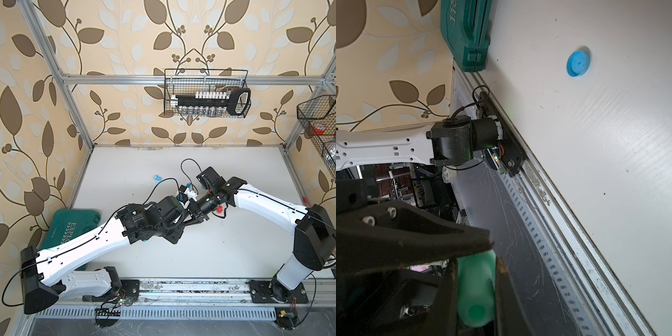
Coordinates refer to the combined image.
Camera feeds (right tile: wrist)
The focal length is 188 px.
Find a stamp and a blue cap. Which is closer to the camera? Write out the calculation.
Stamp: pixel (476, 287), depth: about 8.2 cm
Blue cap: pixel (577, 63), depth: about 21.2 cm
Depths: 8.2 < 21.2
Closer to the camera: stamp
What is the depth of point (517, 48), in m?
0.30
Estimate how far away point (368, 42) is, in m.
0.47
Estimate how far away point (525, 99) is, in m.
0.31
